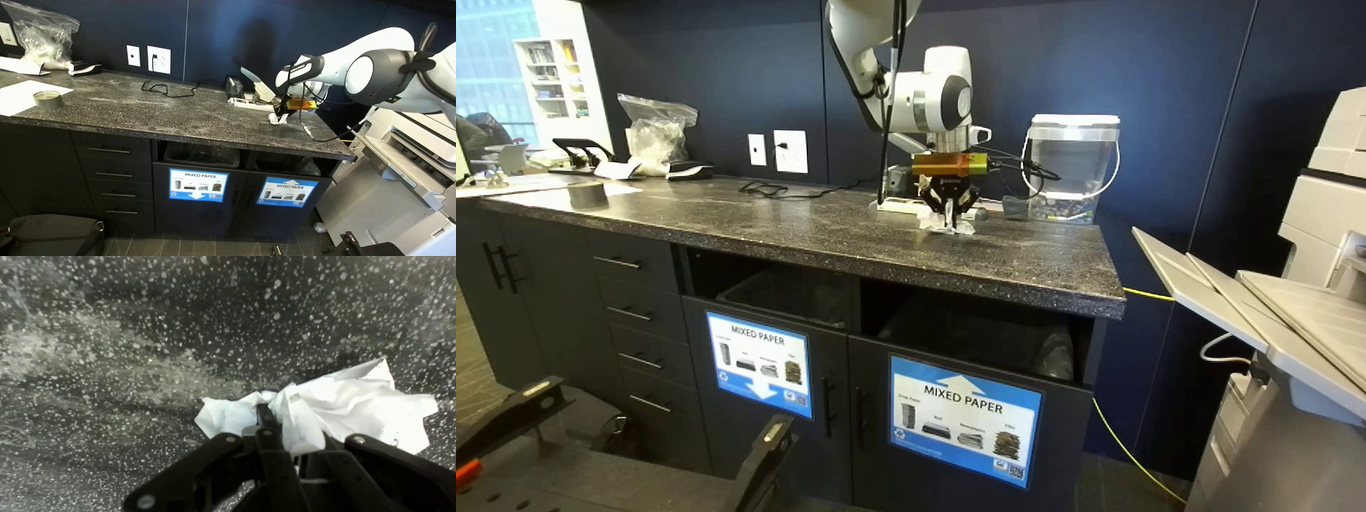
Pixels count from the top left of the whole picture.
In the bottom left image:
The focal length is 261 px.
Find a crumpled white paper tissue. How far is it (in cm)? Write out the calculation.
Location: (363, 409)
Edge pixels: (201, 409), (437, 404)
Size in the image = √((437 - 201)² + (409 - 404)²) = 236 px
Physical size ≈ 14.2 cm
Distance from the camera = focal length × physical size / size in the image = 261 × 14.2 / 236 = 15.7 cm
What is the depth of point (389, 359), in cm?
15.5
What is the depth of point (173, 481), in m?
0.09
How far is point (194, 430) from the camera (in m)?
0.19
